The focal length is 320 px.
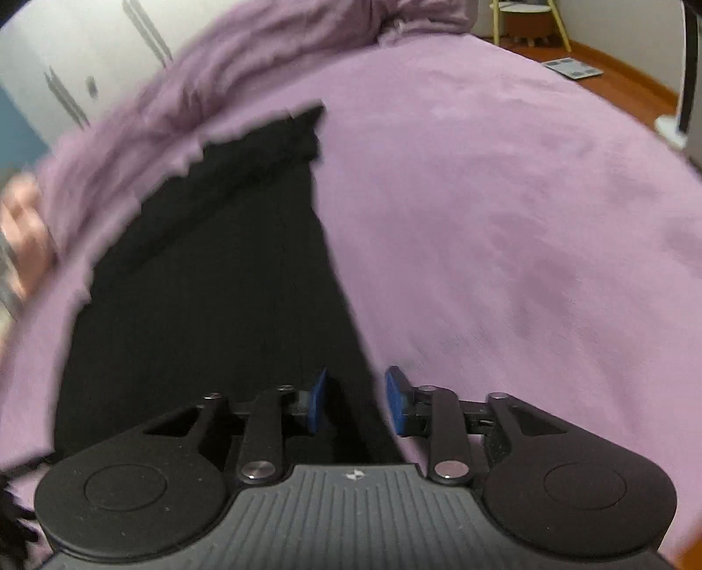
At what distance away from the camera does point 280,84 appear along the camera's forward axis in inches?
21.54

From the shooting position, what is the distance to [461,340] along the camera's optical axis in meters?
0.14

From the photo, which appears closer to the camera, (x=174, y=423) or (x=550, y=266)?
(x=174, y=423)

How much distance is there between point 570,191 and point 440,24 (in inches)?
20.81

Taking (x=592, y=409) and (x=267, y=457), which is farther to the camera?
(x=592, y=409)

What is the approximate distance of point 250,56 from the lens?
520 mm

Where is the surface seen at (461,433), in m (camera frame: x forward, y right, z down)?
(0.069, 0.025, 0.032)

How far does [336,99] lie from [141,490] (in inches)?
17.65

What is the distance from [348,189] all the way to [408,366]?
149 mm

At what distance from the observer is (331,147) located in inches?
11.68

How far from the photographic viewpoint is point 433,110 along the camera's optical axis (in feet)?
0.87

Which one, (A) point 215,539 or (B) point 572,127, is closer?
(A) point 215,539

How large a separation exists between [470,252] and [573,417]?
0.306 feet

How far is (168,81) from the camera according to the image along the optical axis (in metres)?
0.56

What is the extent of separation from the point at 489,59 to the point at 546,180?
281mm

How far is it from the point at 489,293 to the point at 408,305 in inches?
1.56

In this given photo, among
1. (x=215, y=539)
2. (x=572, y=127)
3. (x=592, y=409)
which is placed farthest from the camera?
(x=572, y=127)

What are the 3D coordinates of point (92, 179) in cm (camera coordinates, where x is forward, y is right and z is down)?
(60.7, -68.1, -30.2)

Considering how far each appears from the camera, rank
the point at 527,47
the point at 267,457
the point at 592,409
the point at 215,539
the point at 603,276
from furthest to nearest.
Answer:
the point at 527,47 → the point at 603,276 → the point at 592,409 → the point at 267,457 → the point at 215,539

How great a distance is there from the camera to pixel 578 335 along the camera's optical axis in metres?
0.12

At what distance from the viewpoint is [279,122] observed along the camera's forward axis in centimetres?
36.8

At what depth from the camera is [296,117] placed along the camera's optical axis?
351mm

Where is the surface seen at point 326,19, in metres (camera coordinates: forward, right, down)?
(0.463, -0.055, -0.532)
